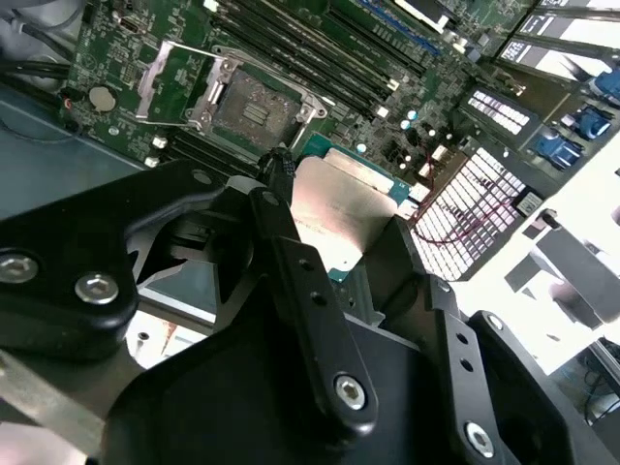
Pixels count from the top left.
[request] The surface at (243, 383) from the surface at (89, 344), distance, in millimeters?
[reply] 26 millimeters
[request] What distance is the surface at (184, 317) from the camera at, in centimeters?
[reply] 24 centimeters
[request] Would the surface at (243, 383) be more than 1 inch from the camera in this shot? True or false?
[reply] true
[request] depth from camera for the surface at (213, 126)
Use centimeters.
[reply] 33 centimeters
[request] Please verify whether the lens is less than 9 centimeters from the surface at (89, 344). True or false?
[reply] true
